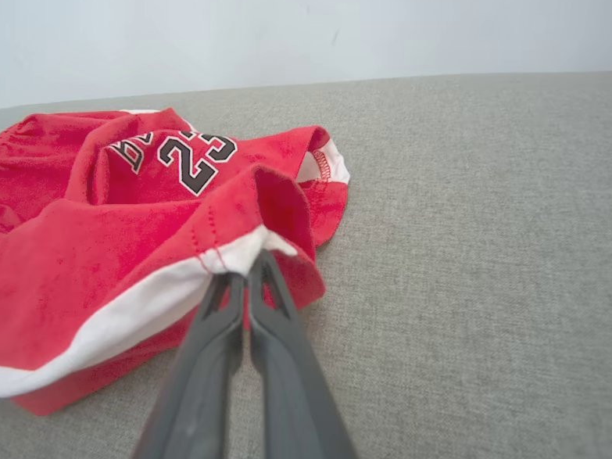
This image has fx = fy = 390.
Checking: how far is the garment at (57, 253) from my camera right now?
0.144m
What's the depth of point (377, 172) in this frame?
0.242m
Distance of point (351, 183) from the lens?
0.235m
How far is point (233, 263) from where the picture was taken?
0.097m
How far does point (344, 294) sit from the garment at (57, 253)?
0.123m
